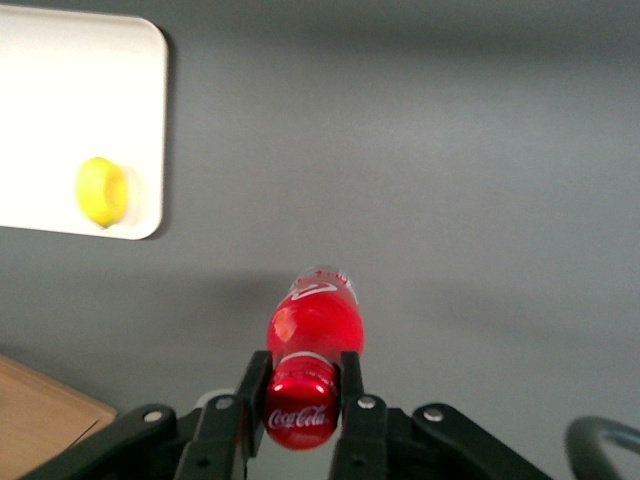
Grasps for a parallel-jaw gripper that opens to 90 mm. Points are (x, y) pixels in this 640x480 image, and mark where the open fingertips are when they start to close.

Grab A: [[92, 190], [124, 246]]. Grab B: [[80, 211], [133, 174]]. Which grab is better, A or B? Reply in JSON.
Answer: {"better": "B", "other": "finger_hits_object"}

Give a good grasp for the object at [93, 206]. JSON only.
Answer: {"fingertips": [[77, 213], [139, 203]]}

